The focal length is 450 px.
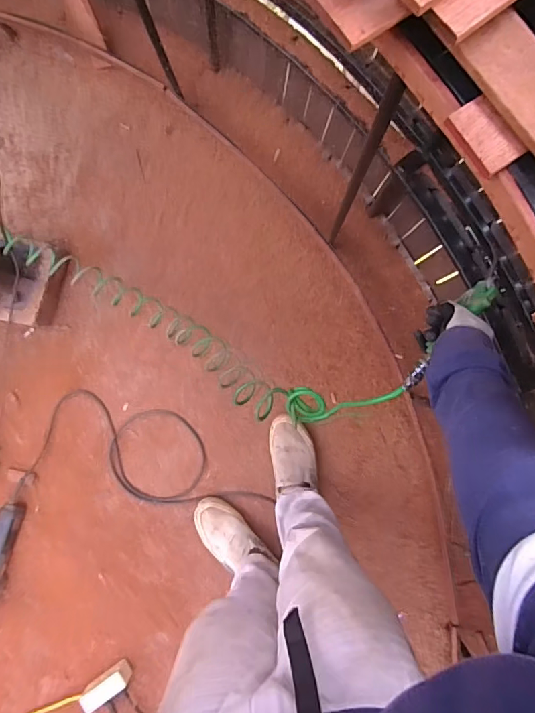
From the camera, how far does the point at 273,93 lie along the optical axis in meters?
1.16

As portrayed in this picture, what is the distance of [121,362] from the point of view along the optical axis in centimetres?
121.3

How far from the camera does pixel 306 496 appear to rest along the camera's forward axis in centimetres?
105.4

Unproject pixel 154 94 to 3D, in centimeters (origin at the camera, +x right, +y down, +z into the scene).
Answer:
(-31.2, -73.5, 118.9)

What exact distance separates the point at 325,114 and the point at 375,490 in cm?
99.2

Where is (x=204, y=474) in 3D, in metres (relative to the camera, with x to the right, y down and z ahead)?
(-0.155, 0.293, 1.209)

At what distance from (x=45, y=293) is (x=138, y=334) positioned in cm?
25.3

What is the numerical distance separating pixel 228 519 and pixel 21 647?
0.60 m

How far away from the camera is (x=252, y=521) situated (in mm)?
1192

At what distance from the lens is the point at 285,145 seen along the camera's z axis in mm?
1187

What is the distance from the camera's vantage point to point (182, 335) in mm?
1020

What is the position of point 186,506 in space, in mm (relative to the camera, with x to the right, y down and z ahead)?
(-199, 374, 1212)

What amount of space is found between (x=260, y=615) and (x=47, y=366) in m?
0.80

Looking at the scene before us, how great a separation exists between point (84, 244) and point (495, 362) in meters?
1.08

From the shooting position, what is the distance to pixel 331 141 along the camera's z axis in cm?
115.8

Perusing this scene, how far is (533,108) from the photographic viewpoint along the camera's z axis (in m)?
0.34

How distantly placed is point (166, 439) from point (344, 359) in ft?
1.67

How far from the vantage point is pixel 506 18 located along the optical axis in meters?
0.34
